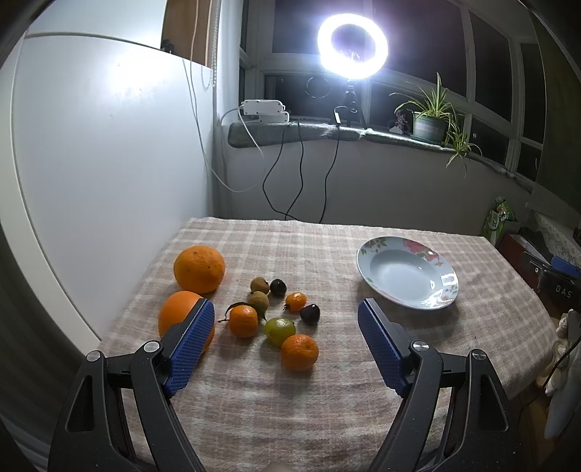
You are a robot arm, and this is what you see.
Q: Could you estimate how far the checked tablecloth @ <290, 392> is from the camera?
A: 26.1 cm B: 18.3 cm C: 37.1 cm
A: B
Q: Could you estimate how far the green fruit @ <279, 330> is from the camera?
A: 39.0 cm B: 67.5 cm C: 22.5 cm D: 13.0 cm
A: C
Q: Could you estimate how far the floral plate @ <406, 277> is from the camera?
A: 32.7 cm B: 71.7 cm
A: A
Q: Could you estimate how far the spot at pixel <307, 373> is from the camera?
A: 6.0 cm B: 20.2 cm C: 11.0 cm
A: B
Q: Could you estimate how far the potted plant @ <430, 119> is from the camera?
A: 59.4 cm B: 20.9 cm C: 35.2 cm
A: A
